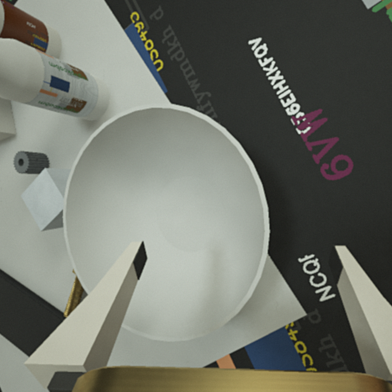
To reach the gear at (30, 162), the hand has to go left.
The block at (47, 198) lies roughly 20 cm from the fingertips.
Seen from the camera, the phone at (14, 310) lies at a depth of 32 cm.
In the gripper's forward direction, the gap from the tips to the bowl at (175, 215) measures 9 cm.
Centering the tool tip on the bowl at (175, 215) calls for a sideways translation of 6 cm left.
The side-to-side move that centers the gripper on the bottle at (34, 77) is 16 cm left.
